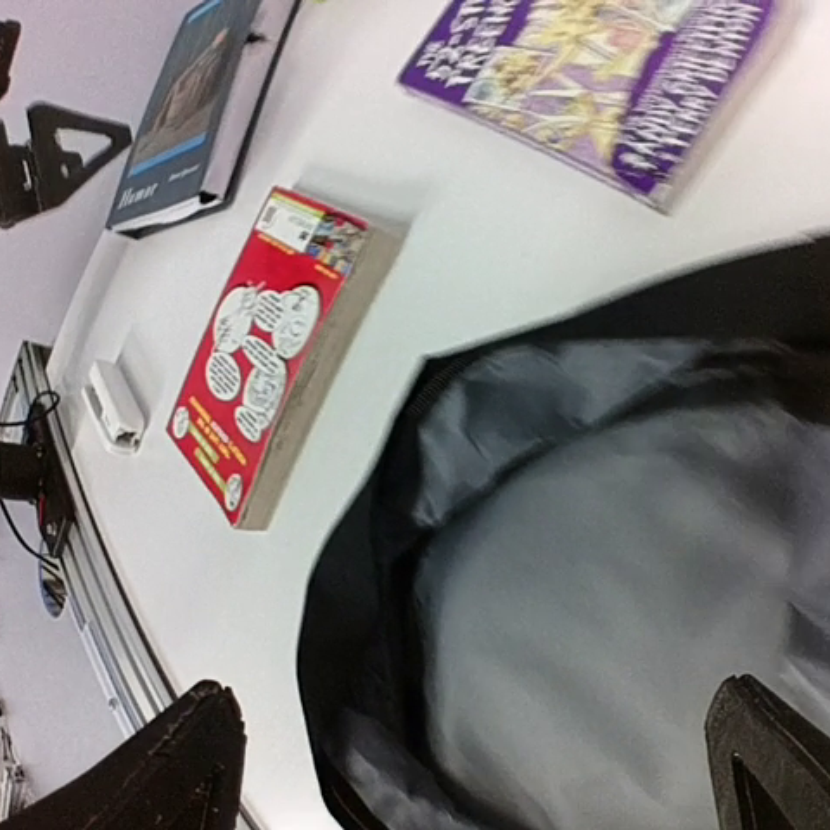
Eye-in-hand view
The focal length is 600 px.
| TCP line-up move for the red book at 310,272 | Left: 4.0 in / up: 0.5 in |
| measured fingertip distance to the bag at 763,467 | 5.8 in |
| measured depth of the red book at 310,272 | 13.3 in |
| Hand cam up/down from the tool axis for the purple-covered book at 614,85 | Up |
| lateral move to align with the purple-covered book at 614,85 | Right: 2.4 in |
